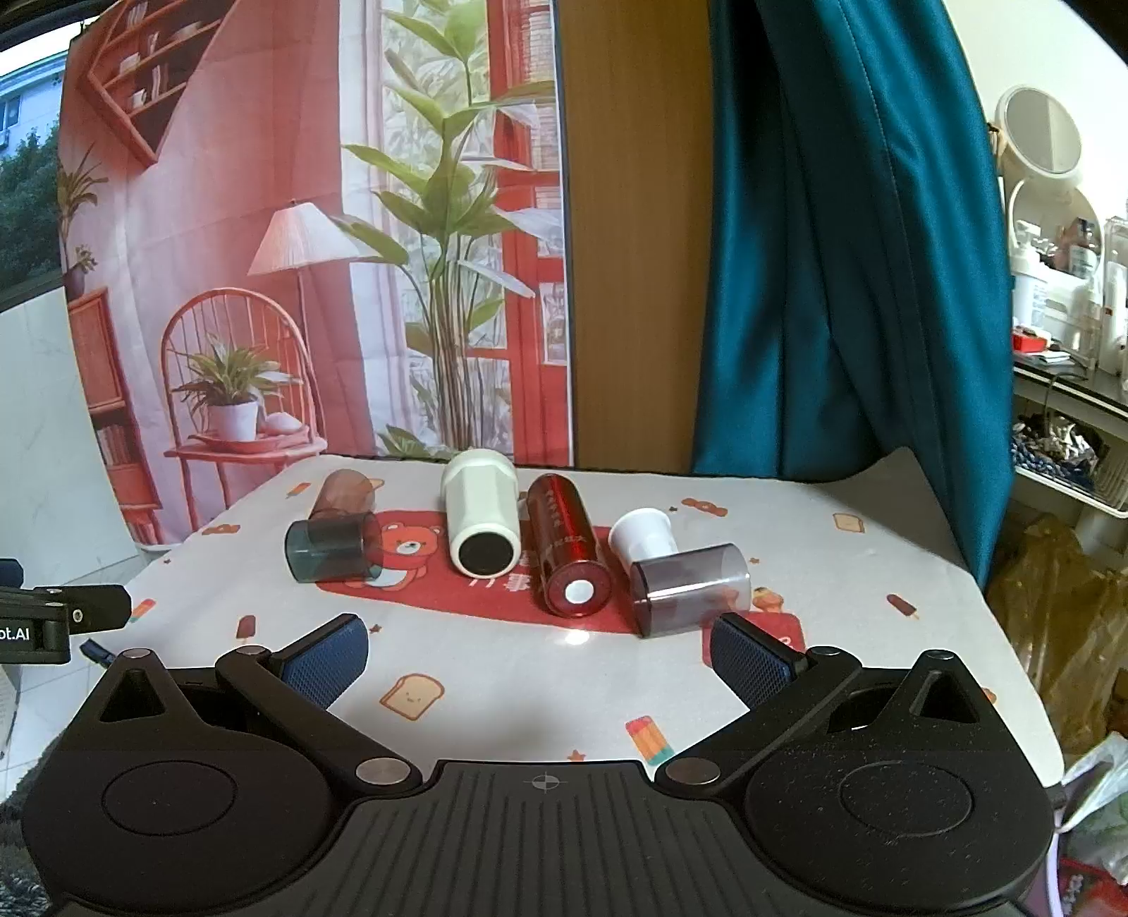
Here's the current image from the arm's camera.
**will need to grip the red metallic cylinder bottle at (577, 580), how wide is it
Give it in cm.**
5.7 cm

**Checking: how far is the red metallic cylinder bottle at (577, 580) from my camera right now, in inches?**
17.8 in

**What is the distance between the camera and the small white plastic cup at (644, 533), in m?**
0.488 m

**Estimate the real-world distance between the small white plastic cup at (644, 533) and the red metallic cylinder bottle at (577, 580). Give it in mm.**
83 mm

